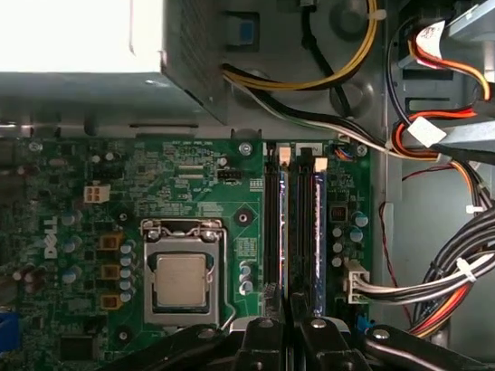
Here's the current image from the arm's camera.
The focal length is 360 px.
Prompt: With fingers that open to 7 centimetres, is the square metal processor socket at (x=180, y=271) too wide for the gripper to close around it?
Response: no

Prompt: The spot occupied by the square metal processor socket at (x=180, y=271) is where the CPU socket at (x=185, y=249) needs to end up; what move in the camera's left/right, up/down and forward/back directions gets it there? [cm]
Response: left 0.3 centimetres; down 1.4 centimetres; back 0.1 centimetres

